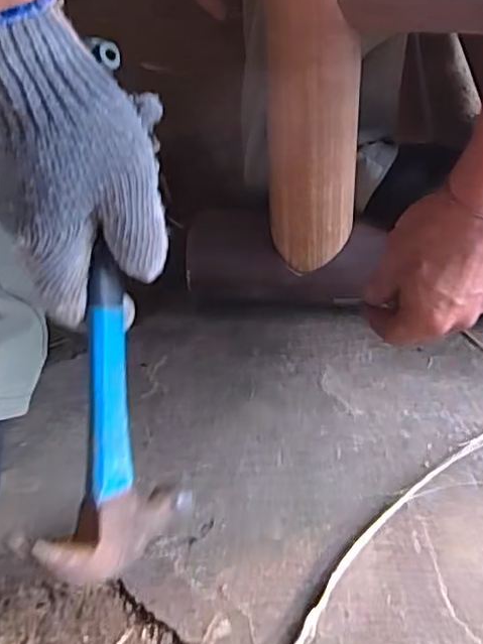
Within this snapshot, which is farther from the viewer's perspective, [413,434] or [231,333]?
[231,333]

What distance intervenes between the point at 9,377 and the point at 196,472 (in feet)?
0.448

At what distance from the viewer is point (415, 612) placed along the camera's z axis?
0.371m

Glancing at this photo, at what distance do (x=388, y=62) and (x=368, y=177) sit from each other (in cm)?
10.3

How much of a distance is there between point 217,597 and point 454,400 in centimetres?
20.1

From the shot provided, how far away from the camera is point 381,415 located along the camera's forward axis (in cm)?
45.5

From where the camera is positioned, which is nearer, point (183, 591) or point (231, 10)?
point (183, 591)

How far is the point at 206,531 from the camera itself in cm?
41.0

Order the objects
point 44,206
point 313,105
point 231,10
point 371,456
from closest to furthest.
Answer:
point 44,206, point 313,105, point 371,456, point 231,10

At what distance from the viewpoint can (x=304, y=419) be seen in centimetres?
45.6

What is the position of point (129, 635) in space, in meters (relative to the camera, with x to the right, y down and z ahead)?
(-0.055, 0.161, 0.382)

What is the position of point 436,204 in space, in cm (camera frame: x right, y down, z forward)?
(11.4, -6.8, 34.8)

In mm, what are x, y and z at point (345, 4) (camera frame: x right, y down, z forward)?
(59, -184, 331)

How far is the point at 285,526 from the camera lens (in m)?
0.408

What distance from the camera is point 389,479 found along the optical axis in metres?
0.420

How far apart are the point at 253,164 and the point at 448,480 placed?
10.76 inches

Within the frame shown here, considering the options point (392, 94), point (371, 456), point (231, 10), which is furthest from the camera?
point (231, 10)

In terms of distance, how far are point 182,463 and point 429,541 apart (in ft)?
0.531

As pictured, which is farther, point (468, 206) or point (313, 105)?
point (313, 105)

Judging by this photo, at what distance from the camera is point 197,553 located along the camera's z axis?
0.403 m

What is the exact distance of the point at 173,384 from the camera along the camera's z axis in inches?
19.09

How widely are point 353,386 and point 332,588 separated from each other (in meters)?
0.139

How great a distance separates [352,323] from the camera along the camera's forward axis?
503 millimetres
